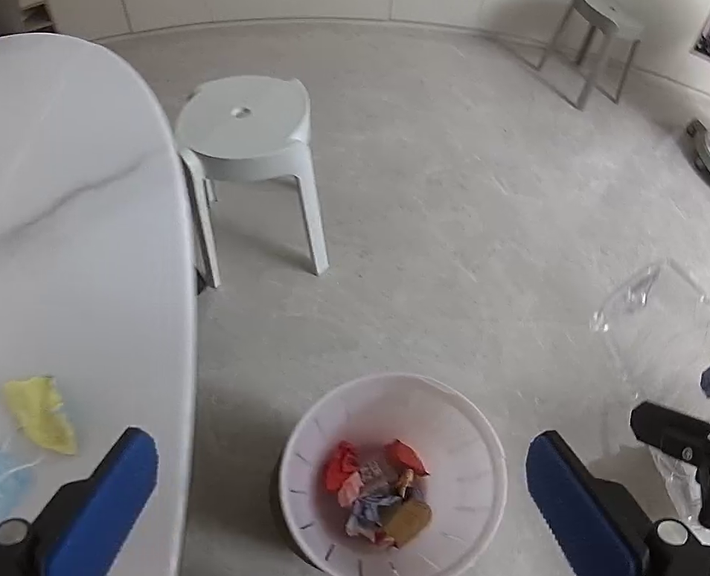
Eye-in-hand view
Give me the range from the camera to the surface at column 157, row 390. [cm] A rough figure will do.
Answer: It's 27 cm away.
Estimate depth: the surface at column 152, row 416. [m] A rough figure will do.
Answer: That's 0.27 m.
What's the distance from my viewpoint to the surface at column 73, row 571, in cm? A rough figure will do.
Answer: It's about 6 cm away.
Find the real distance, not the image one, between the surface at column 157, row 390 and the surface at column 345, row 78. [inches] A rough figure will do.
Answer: I get 62 in.
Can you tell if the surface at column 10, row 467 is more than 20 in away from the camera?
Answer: nope
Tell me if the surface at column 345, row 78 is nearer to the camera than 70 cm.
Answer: nope
